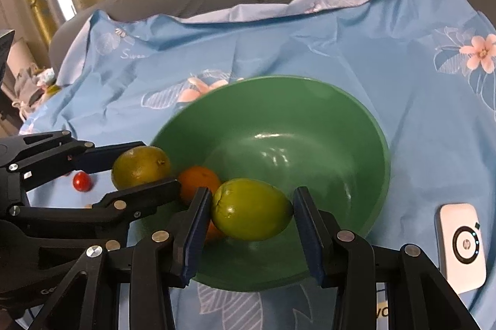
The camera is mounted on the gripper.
Question: Let me know whether the green fruit at (250, 209) exceeds 2.9 in in width. Reply YES or NO.
Answer: NO

Question: Work out whether the green bowl at (287, 133) or the green fruit at (250, 209) is the more distant one.
Answer: It's the green bowl.

